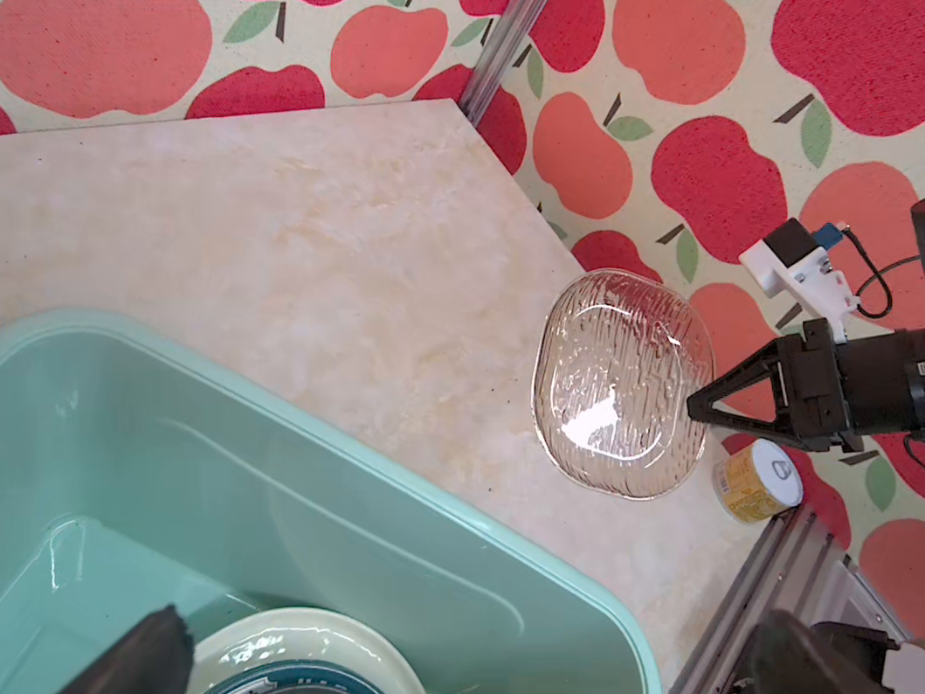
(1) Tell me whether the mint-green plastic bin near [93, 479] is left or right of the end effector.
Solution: left
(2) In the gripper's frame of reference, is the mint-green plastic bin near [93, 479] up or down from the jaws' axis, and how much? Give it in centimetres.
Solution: 16.2 cm down
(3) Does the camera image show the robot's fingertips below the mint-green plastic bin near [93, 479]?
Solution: yes
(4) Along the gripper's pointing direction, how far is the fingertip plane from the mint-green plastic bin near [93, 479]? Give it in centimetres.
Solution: 21.1 cm
